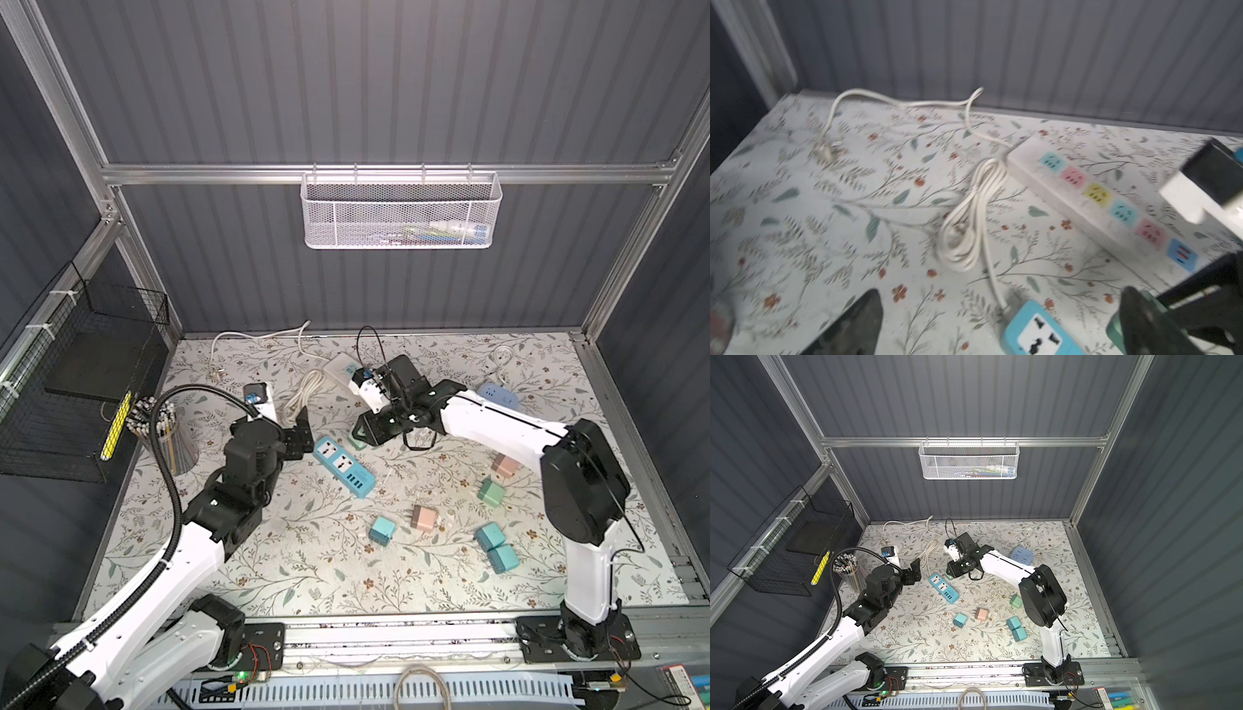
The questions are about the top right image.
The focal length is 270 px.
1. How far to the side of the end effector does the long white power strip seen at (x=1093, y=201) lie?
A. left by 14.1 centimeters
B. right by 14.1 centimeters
B
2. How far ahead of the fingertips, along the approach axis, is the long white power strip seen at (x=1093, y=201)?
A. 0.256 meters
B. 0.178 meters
A
